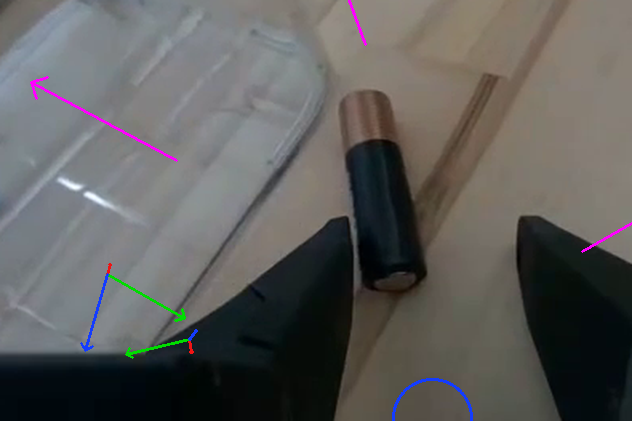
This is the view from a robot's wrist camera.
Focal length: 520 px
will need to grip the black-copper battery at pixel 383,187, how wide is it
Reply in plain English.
About 13 millimeters across.
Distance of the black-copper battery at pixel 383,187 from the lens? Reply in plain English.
117 millimeters.
